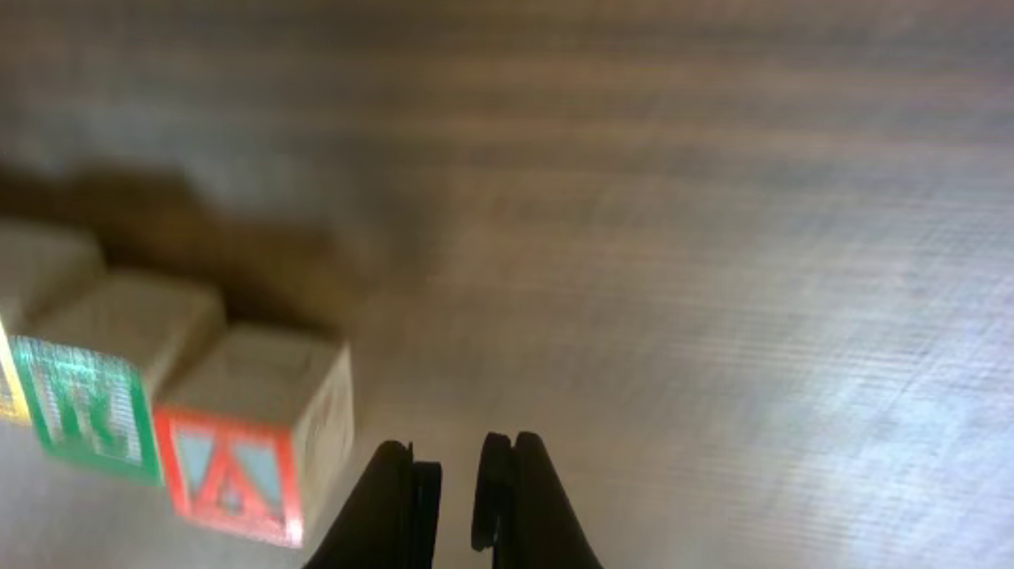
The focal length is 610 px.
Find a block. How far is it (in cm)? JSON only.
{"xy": [100, 353], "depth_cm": 11.4}
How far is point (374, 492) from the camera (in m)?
0.072
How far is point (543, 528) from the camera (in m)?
0.064
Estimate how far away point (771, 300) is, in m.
0.108
